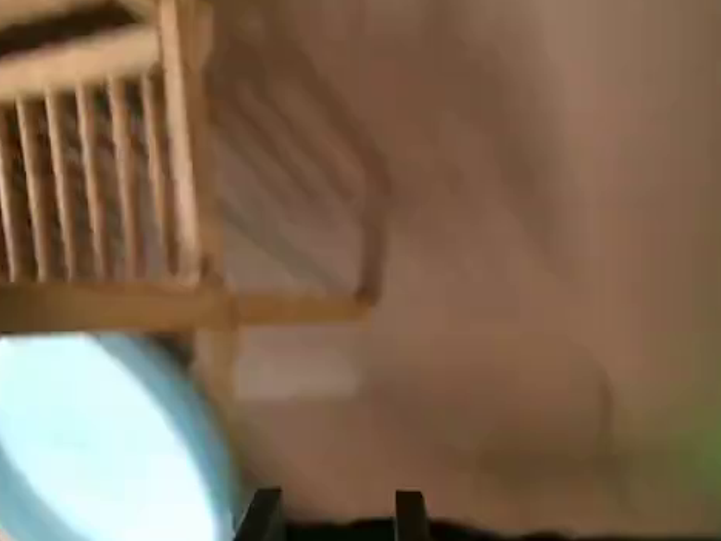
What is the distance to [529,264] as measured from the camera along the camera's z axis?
0.412 m

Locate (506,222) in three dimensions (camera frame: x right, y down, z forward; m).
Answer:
(0.096, -0.031, 0.392)

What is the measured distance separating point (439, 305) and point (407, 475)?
0.309m

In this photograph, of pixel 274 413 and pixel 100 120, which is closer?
pixel 100 120

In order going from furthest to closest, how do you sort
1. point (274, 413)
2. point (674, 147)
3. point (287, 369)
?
1. point (274, 413)
2. point (287, 369)
3. point (674, 147)

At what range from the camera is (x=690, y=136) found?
1.057 feet

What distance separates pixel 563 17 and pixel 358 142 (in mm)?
135

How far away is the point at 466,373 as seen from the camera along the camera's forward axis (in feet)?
1.702

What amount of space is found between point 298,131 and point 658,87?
0.672 feet

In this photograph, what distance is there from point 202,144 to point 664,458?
0.502m

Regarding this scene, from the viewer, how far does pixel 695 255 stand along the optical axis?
37.5 centimetres

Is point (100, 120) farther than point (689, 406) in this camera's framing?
No

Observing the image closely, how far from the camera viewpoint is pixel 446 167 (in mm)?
373

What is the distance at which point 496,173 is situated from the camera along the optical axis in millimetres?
367

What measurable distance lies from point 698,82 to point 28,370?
378 mm

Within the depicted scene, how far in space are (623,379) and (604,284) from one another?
11.5 cm

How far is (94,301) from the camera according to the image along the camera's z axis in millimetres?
216

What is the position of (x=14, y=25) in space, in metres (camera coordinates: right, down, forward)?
(-0.193, -0.137, 0.345)

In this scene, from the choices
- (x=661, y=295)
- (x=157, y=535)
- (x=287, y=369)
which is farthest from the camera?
(x=287, y=369)

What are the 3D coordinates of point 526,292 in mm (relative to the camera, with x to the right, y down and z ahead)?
(121, 16, 432)

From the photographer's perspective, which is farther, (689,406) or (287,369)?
(287,369)

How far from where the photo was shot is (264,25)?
1.096 feet

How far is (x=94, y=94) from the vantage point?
34.0 centimetres
